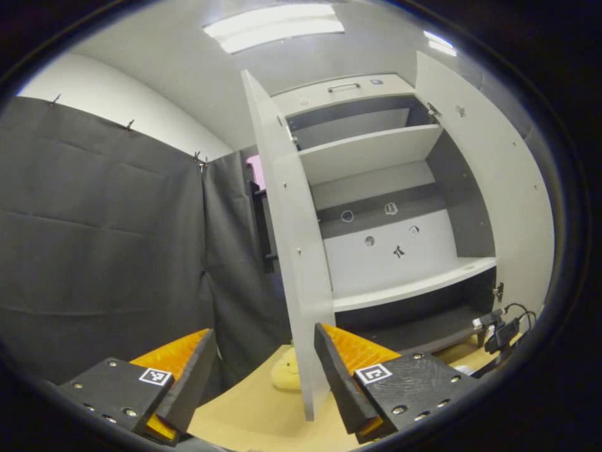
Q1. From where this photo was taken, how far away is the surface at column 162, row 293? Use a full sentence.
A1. The estimated depth of the surface at column 162, row 293 from the camera is 76.8 cm.

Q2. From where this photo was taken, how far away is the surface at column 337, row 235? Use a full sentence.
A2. The estimated depth of the surface at column 337, row 235 from the camera is 73.3 cm.

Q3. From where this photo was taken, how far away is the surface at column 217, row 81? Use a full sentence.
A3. The estimated depth of the surface at column 217, row 81 from the camera is 153.2 cm.

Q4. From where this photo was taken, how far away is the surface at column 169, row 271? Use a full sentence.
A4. The estimated depth of the surface at column 169, row 271 from the camera is 86.0 cm.

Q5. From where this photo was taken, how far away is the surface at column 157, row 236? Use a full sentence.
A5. The estimated depth of the surface at column 157, row 236 from the camera is 85.8 cm.

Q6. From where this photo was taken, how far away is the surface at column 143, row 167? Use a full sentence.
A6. The estimated depth of the surface at column 143, row 167 from the camera is 86.8 cm.

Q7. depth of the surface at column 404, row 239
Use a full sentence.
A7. The distance from the camera to the surface at column 404, row 239 is 66.9 cm.

